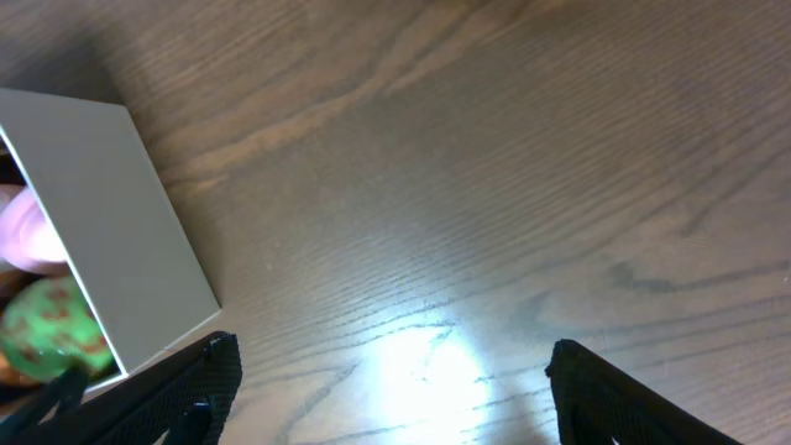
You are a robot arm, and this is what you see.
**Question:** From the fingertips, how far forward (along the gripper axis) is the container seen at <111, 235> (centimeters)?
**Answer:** 16.1 centimeters.

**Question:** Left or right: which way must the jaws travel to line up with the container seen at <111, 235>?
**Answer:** Left for the container seen at <111, 235>.

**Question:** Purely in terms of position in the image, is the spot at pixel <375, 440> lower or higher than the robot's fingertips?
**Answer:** The spot at pixel <375, 440> is lower in the image.

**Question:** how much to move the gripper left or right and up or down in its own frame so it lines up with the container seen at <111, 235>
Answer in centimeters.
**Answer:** You'd move 18.5 centimeters to the left and 4.6 centimeters down.

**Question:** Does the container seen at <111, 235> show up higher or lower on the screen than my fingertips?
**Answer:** The container seen at <111, 235> is higher in the shot.

